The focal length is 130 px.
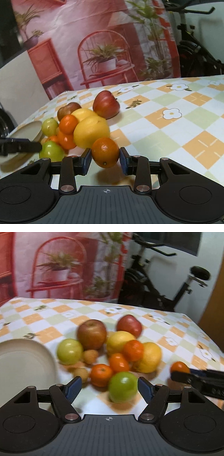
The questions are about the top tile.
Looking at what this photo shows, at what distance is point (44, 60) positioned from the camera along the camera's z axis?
80.2cm

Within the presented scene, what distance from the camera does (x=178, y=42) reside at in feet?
3.41

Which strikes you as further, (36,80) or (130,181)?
(36,80)

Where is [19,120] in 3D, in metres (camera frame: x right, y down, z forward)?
(-1.044, 0.082, 1.177)

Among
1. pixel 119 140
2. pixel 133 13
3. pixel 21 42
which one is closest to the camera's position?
pixel 119 140

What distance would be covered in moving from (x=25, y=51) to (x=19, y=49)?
0.19m

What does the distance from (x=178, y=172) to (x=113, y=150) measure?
0.07 meters

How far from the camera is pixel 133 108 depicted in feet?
1.00

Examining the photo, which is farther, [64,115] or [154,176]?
[64,115]

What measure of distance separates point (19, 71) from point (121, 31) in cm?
103.4

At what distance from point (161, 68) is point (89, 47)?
2.170 feet

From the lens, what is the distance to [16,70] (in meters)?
0.99

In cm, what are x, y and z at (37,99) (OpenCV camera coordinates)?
(-76.3, -14.0, 116.5)

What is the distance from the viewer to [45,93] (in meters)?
1.16

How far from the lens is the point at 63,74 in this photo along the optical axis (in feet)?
2.91

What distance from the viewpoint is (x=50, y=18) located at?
687 millimetres

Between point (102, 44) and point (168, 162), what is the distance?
0.98 meters

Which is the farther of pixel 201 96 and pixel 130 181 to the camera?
pixel 201 96

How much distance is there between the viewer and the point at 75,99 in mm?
517

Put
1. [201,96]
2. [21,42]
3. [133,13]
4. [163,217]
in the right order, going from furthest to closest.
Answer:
[21,42] > [133,13] > [201,96] > [163,217]

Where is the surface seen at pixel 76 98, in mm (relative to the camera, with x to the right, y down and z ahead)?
(-152, -59, 532)

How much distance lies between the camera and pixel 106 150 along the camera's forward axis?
0.12 meters

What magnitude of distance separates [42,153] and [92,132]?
0.10 metres
